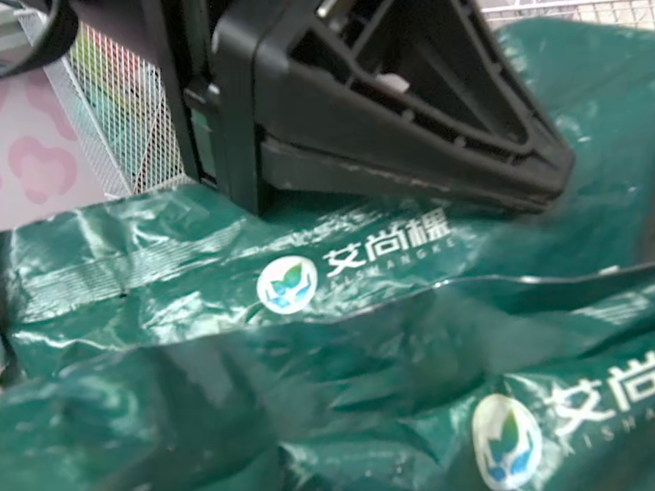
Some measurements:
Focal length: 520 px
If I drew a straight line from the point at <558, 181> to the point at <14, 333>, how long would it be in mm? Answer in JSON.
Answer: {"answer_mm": 147}
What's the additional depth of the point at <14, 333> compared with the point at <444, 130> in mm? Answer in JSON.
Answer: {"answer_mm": 28}
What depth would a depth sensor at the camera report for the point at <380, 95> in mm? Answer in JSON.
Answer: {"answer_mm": 122}
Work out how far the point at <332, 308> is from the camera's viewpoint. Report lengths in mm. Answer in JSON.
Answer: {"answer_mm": 133}
